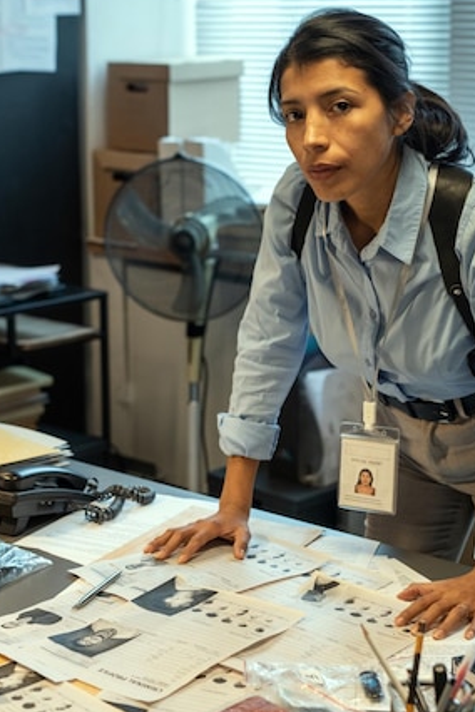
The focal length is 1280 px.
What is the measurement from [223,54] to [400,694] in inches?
128

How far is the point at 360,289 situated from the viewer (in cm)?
193

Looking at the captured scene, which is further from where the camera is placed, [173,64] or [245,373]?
[173,64]

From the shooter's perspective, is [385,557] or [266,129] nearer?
[385,557]

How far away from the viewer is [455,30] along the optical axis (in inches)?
142

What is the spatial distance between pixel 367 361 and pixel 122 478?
0.54m

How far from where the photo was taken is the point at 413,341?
6.24 ft

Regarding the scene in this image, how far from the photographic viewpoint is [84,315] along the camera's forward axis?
425 cm

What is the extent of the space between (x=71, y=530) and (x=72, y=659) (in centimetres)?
47

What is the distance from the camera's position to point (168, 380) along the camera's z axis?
13.6ft

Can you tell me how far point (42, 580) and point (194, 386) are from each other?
1.82m

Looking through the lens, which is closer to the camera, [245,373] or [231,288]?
[245,373]

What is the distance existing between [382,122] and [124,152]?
90.0 inches

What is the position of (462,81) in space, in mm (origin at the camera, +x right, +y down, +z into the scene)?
(634, -776, 3624)

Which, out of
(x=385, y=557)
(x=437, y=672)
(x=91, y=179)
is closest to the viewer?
(x=437, y=672)

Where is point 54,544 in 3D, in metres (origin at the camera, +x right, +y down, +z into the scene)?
(-0.28, 0.29, 1.96)

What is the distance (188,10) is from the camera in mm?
4296

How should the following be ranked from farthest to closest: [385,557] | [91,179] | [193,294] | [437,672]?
[91,179]
[193,294]
[385,557]
[437,672]

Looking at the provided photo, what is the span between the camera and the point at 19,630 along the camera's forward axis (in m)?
1.65

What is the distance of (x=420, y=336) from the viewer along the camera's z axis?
1891 millimetres

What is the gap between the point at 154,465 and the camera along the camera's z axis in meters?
4.19

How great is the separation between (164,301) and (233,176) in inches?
16.5

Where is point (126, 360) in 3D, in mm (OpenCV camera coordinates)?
(-369, 14, 4242)
